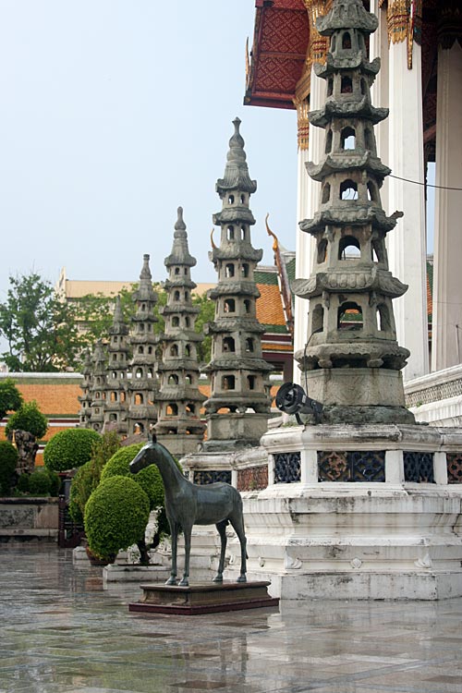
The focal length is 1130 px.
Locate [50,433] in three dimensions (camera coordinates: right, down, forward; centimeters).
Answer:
(-993, 480, 6231)

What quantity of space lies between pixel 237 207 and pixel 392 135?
5.74 metres

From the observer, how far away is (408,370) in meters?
25.6

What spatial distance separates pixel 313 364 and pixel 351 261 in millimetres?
1658

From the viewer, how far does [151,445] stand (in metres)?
12.9

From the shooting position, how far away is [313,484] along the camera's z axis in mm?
14969

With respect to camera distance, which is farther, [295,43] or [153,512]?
[295,43]

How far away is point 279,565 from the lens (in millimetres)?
14938

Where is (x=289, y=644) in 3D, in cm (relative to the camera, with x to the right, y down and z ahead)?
(52, 263, 1001)

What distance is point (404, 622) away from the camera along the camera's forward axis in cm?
1167

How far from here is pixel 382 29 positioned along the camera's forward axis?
3017cm

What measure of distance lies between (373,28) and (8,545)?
85.7ft

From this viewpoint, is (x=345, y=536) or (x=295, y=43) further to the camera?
(x=295, y=43)

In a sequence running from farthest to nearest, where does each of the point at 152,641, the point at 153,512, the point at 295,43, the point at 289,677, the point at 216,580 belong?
the point at 295,43 > the point at 153,512 > the point at 216,580 > the point at 152,641 > the point at 289,677

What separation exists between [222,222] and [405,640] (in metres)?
15.4

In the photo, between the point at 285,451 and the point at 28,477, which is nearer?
the point at 285,451

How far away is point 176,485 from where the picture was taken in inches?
515

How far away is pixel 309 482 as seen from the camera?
15000 mm

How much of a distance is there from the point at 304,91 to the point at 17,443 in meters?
18.9

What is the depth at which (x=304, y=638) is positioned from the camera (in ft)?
34.3

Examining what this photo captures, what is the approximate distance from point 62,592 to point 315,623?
20.5ft

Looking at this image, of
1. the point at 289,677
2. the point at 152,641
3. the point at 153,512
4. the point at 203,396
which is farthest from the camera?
the point at 203,396

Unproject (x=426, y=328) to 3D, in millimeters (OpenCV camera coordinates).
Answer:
(4543, -419, 26344)
